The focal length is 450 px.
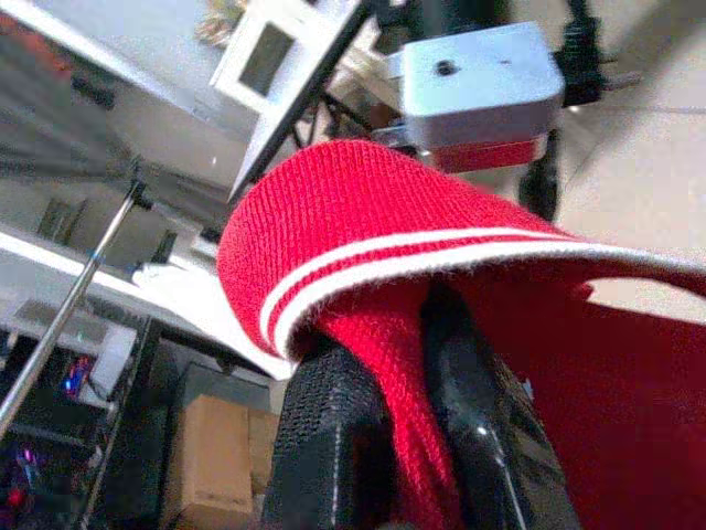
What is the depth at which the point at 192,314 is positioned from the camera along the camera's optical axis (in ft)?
2.726

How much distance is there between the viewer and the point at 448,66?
132mm

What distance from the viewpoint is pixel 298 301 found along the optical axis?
2.54 inches

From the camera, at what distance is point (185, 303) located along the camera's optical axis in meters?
0.837

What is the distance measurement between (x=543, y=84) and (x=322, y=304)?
0.095m

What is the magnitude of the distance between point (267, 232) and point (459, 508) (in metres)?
0.050

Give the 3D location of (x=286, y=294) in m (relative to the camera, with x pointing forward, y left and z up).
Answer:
(0.068, 0.011, -0.004)

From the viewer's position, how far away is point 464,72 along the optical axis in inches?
5.04

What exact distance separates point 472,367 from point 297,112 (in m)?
0.891

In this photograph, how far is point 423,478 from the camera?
54 millimetres

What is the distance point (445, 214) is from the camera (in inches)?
2.67

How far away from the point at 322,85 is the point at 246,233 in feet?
2.833

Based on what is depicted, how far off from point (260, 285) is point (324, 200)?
0.058 ft

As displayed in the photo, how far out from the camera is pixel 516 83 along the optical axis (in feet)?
0.397

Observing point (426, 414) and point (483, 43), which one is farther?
point (483, 43)

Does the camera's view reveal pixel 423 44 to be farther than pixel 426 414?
Yes

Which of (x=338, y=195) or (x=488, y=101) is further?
(x=488, y=101)

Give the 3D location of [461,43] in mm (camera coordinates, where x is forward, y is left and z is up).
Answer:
(138, -33, 69)

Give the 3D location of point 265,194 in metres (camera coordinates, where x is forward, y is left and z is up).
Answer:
(0.079, 0.016, 0.013)

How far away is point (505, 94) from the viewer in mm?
119

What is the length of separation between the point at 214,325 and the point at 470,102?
0.774m
